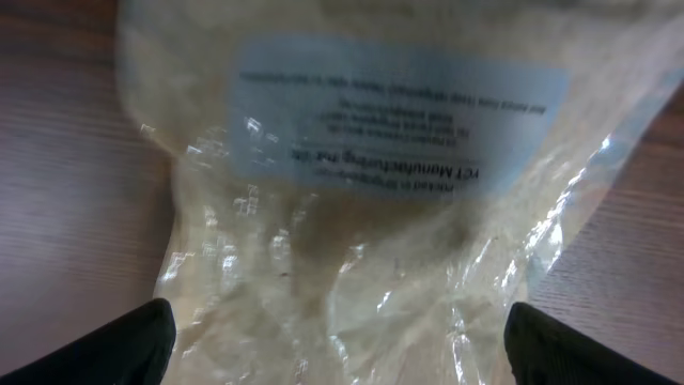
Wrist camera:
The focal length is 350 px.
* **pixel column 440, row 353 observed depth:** 14 cm
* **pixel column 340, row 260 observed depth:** 13 cm
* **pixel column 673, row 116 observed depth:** 11 cm
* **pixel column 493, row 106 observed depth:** 11 cm
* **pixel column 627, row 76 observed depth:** 10 cm
